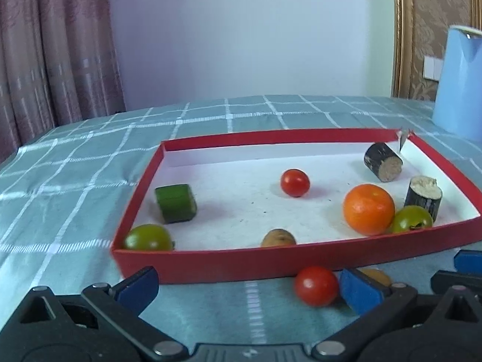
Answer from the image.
If the gripper always grabs whichever remaining object is closest to the camera, would it grab the small red tomato seen at (x=295, y=182) earlier than the loose red tomato seen at (x=316, y=286)?
a. no
b. yes
a
If you rotated the image a half turn, which side of the small red tomato seen at (x=295, y=182) would the green chunk seen at (x=176, y=202) be on, left or right?
a. right
b. left
a
To touch the green chunk seen at (x=176, y=202) and then the small red tomato seen at (x=295, y=182), should the gripper travel to the right or left?
a. left
b. right
b
Which side of the photo, bottom or top, should a crop start from so that the small red tomato seen at (x=295, y=182) disappears before the brown fruit seen at (x=278, y=238)?
a. top
b. bottom
a
